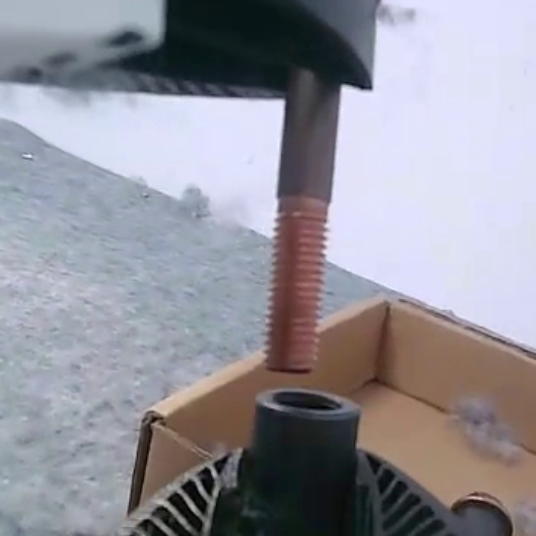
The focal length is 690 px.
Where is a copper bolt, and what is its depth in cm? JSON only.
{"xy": [308, 137], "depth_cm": 11.6}
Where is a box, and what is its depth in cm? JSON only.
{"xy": [400, 357], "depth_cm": 31.5}
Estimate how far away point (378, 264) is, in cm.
46.0
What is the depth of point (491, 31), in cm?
37.1
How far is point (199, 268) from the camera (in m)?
0.410
